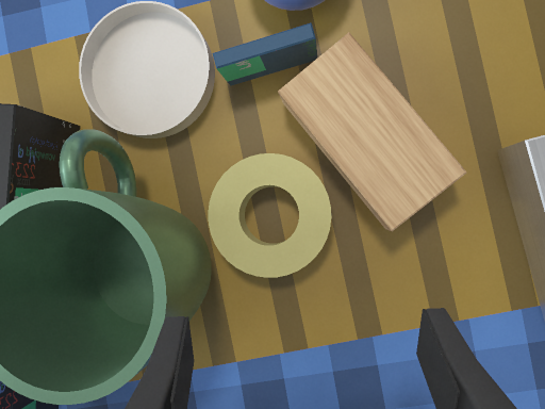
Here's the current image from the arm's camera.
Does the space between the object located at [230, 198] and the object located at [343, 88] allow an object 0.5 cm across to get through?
yes
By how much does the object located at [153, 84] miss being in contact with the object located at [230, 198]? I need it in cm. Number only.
3.7
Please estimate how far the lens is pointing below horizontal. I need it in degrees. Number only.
83
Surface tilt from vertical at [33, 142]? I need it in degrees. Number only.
0
